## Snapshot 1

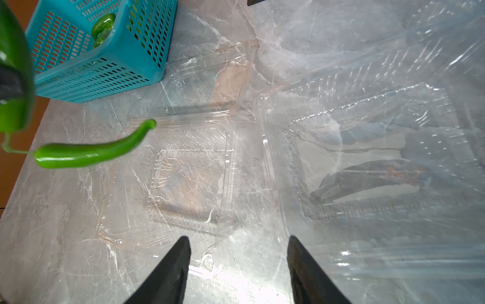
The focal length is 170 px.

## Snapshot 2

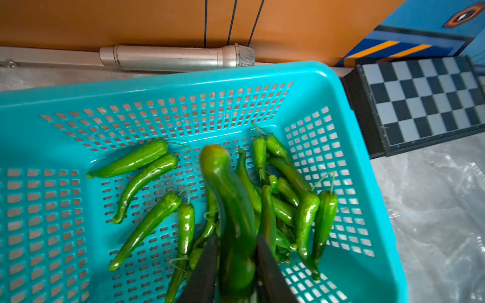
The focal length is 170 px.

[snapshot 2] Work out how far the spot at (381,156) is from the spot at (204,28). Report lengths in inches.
14.0 inches
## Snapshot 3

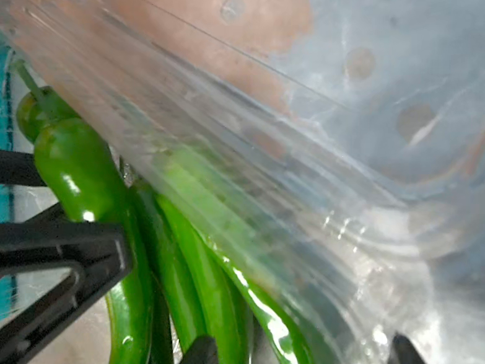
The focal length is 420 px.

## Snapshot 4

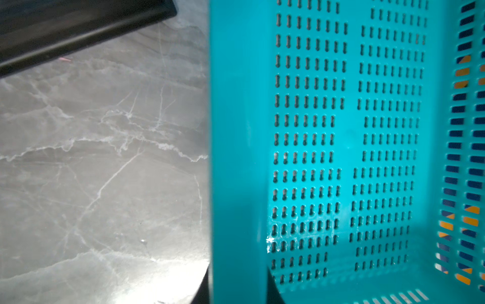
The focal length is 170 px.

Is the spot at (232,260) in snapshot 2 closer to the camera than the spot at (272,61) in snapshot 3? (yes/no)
yes
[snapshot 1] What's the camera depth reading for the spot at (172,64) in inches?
12.3 inches
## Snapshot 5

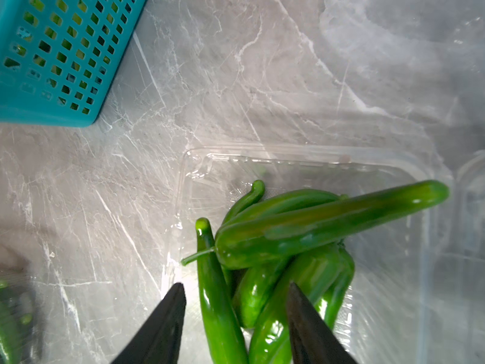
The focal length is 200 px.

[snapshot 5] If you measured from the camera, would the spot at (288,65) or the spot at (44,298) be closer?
the spot at (288,65)
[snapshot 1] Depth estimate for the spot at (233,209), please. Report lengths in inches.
8.0 inches
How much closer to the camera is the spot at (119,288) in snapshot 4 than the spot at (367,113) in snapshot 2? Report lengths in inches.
6.5 inches
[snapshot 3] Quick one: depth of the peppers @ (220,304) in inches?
5.7 inches
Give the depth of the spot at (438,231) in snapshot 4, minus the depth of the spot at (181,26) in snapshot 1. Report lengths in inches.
-6.1 inches
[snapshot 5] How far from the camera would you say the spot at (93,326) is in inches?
8.0 inches
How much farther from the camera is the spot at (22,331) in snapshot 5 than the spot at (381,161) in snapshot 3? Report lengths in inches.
3.8 inches
